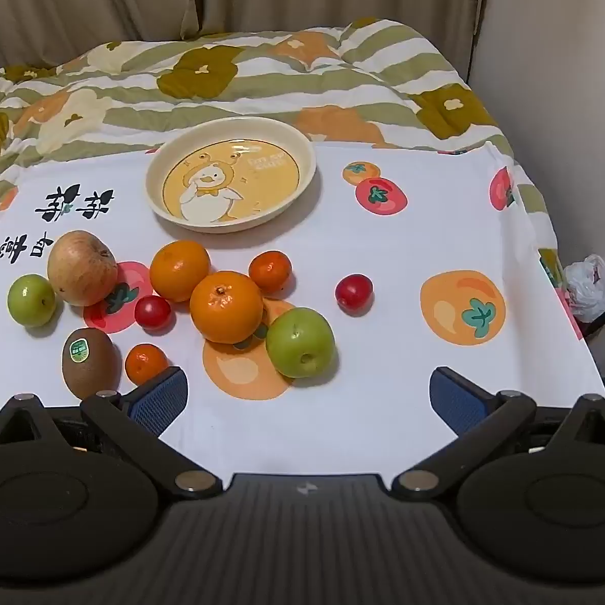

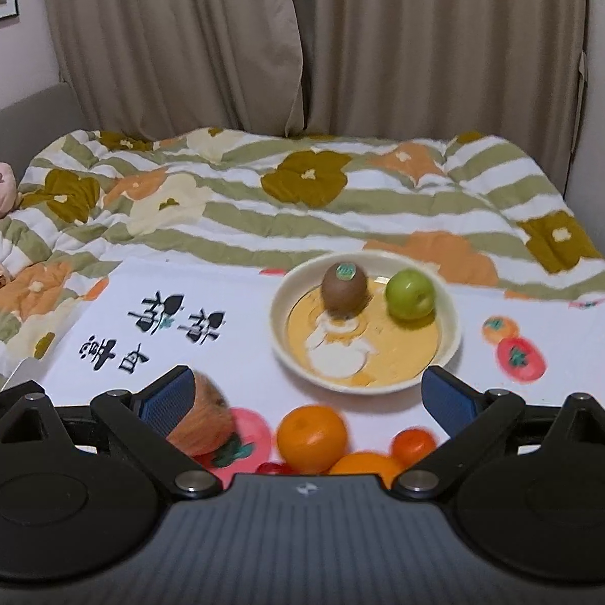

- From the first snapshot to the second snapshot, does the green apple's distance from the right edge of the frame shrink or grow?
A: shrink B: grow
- A: shrink
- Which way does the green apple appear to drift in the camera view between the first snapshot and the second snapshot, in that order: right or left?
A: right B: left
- A: right
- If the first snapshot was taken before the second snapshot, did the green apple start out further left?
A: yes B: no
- A: yes
